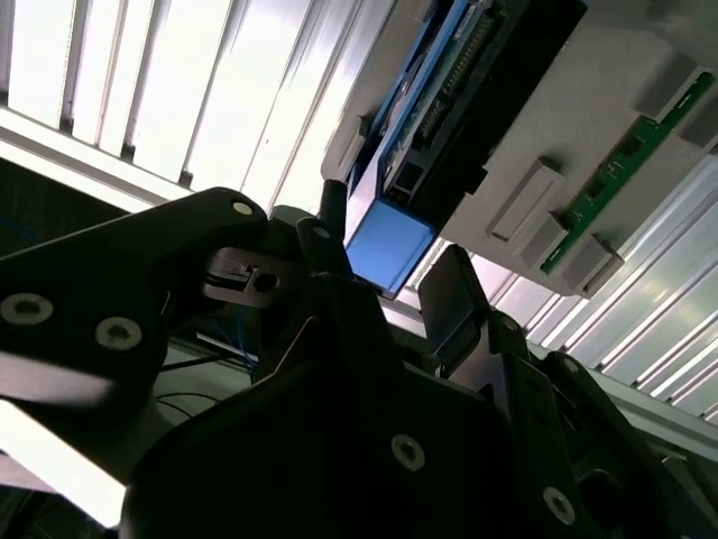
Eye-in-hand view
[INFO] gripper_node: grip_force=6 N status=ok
> dist the spot at (66,263) to the point at (596,108)?
~278 millimetres.
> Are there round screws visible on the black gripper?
Yes, several round silver screws can be seen on the black gripper.
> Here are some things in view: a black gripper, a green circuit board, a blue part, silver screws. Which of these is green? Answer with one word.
Board
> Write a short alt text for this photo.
A black robotic gripper in front of a blue and black part, with a green circuit board and ridged metallic panels nearby.
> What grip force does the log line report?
6 N
